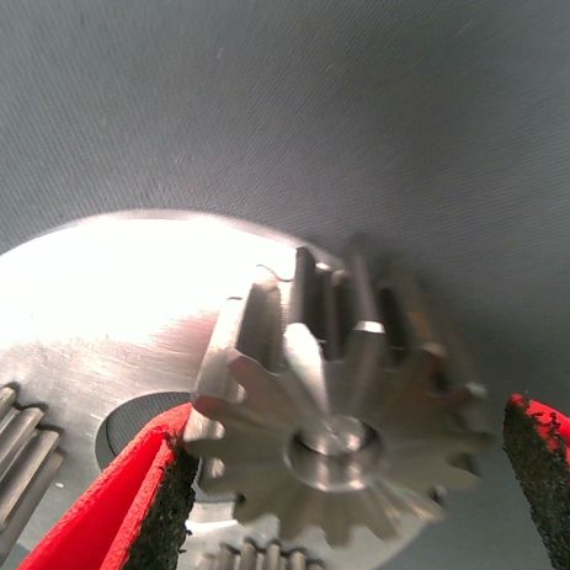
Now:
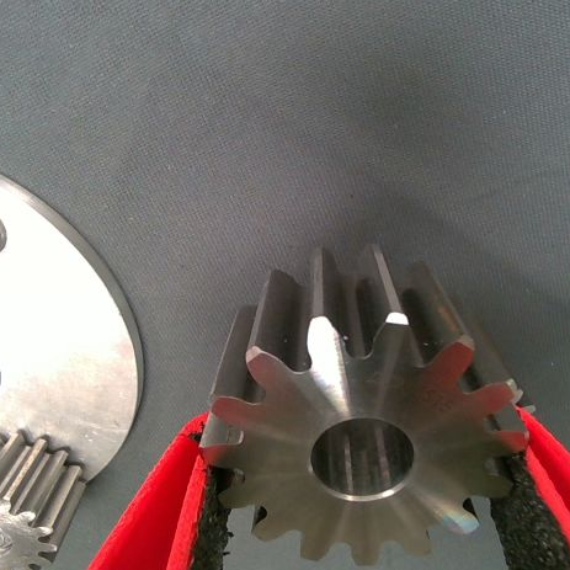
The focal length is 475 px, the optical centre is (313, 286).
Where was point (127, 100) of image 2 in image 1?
out of view
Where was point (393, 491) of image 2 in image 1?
moved
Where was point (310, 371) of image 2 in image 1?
moved
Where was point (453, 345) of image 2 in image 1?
on the gripper
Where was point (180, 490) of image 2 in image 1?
on the gripper
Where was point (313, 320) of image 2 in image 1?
moved
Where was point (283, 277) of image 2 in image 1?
moved
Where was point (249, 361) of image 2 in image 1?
on the gripper
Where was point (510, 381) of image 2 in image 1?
on the gripper
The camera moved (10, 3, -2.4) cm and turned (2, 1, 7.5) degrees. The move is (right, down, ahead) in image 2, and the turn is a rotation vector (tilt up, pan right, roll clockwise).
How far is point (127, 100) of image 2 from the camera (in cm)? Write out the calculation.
Match in image 1: out of view, so can't triangulate
Depth ≈ 12.4 cm
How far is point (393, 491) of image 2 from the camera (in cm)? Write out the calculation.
Match in image 1: it moved, so can't triangulate
Depth ≈ 7.5 cm
